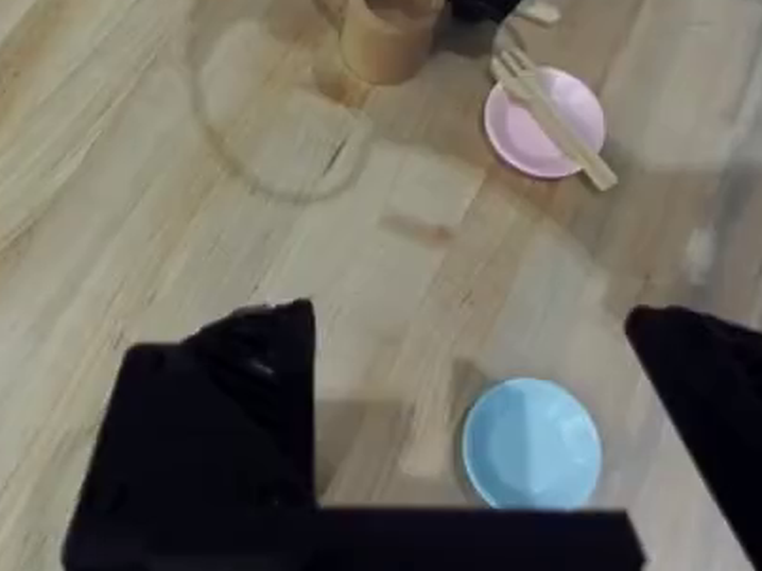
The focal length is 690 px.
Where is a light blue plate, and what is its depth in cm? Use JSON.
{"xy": [532, 439], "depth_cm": 39.6}
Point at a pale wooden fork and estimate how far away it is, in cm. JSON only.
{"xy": [515, 69], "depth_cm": 45.1}
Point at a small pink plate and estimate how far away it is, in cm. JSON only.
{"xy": [522, 144], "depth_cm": 44.9}
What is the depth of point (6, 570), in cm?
36.5
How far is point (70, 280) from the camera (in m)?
0.410
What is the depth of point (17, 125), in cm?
43.7
